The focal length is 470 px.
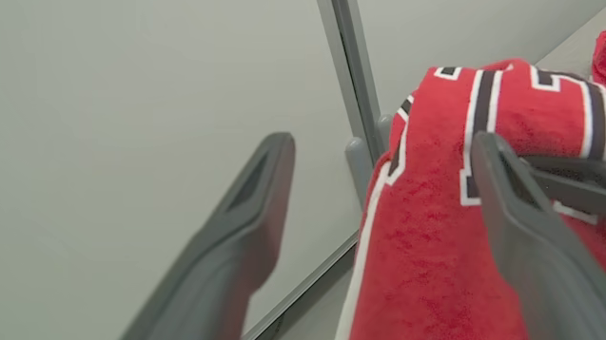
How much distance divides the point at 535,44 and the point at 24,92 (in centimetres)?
101.7

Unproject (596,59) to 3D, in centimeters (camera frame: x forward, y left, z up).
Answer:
(41.8, -29.9, 11.1)

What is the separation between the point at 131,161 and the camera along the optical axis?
0.54m

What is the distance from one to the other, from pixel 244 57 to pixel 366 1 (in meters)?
0.22

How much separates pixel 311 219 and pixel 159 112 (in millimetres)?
288

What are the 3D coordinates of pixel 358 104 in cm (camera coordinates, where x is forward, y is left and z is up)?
(74.4, -8.9, 10.5)

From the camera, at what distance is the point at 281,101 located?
637mm

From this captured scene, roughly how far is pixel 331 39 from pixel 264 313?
1.326 feet

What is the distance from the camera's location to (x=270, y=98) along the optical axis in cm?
62.7

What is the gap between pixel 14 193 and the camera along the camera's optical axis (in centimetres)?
48.7

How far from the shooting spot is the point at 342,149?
28.82 inches

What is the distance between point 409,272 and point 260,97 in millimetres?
508

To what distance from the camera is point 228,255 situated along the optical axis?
8.1 centimetres

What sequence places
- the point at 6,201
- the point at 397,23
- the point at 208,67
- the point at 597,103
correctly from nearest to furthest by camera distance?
the point at 597,103 → the point at 6,201 → the point at 208,67 → the point at 397,23

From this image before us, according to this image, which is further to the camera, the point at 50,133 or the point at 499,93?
the point at 50,133

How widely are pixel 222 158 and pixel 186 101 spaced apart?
0.09 metres

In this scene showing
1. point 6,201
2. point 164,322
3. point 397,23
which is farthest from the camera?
point 397,23

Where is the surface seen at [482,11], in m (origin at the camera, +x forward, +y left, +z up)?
(0.862, -0.359, 0.319)

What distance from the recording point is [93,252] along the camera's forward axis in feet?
1.80

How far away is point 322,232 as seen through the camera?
753mm

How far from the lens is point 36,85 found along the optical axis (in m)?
0.47

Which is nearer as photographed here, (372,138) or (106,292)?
(106,292)

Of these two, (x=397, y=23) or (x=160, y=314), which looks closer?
(x=160, y=314)
